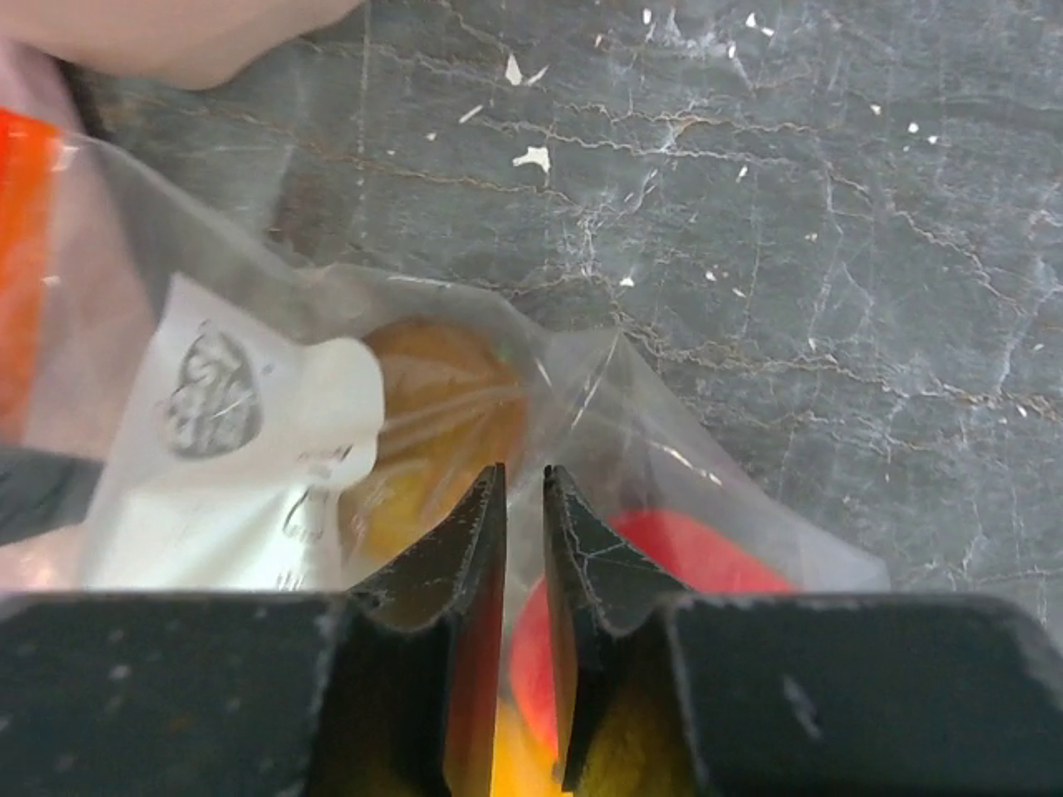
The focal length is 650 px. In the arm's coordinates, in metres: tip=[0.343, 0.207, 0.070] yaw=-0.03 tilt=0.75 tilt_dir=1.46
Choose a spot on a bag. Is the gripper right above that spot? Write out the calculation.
Bag: pixel (97, 266)
Going straight down, the gripper lands at: (512, 434)
Gap right in the picture ≈ -0.116 m
Gap up in the picture ≈ 0.049 m
Picture right, in the arm's axes = (cos(yaw), sin(yaw)) = (cos(-0.03), sin(-0.03)) = (1.000, -0.030)
Picture up, in the arm's axes = (-sin(yaw), cos(yaw)) = (0.030, 1.000)
Move = gap right · picture right + gap up · picture up = -0.116 · (1.000, -0.030) + 0.049 · (0.030, 1.000) = (-0.115, 0.052) m
Goal = tip + move = (0.343, 0.207) + (-0.115, 0.052) = (0.228, 0.259) m
Distance to move = √((-0.115)² + 0.052²) = 0.126 m
Lined up (within 0.02 m)? 0.126 ≥ 0.02, so no
